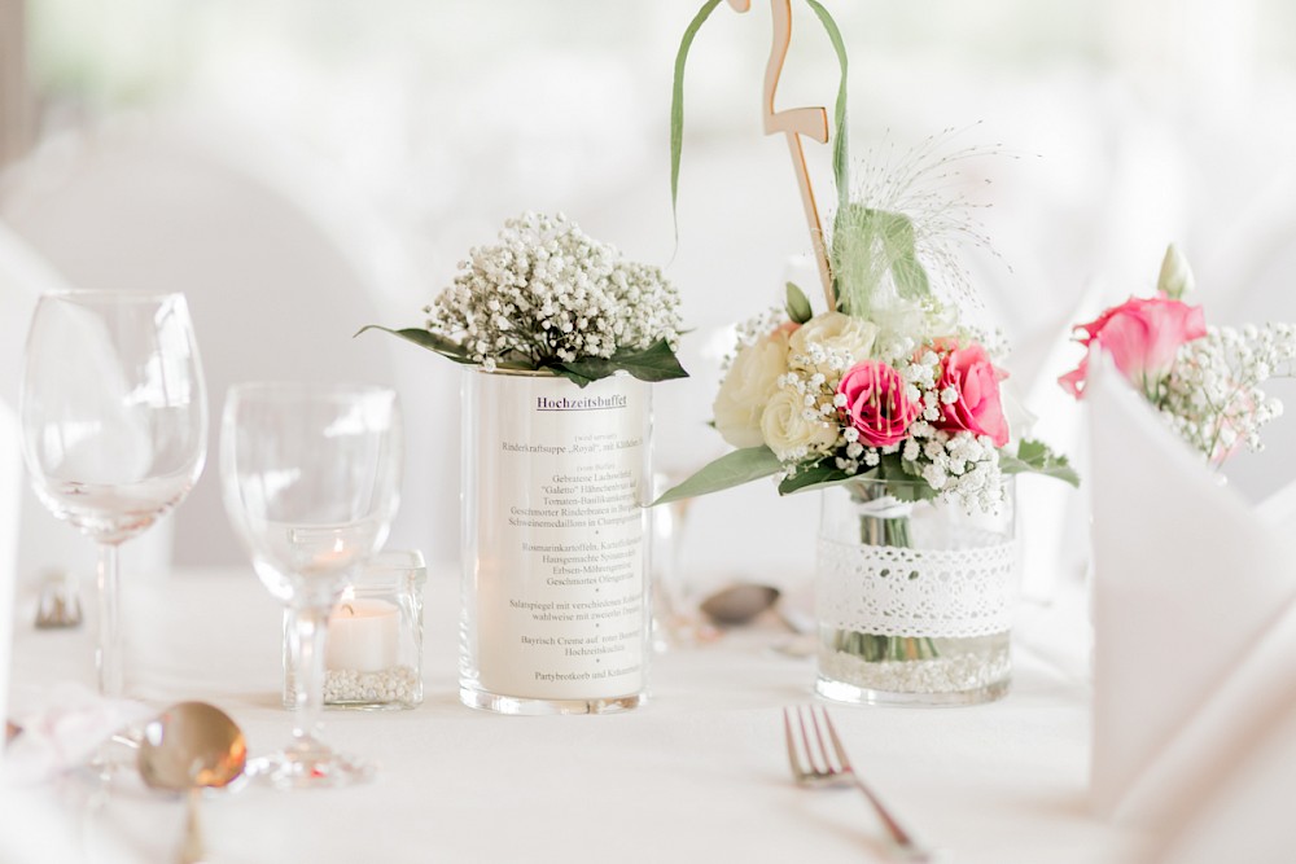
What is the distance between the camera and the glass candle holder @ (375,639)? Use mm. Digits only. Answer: 1316
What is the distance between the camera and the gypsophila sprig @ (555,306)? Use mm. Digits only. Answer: 1279
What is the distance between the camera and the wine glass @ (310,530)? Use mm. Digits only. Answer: 1139
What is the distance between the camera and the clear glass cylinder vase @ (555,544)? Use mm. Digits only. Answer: 1303
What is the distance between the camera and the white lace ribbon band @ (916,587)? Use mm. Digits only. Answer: 1326
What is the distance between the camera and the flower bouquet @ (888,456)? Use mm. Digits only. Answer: 1334
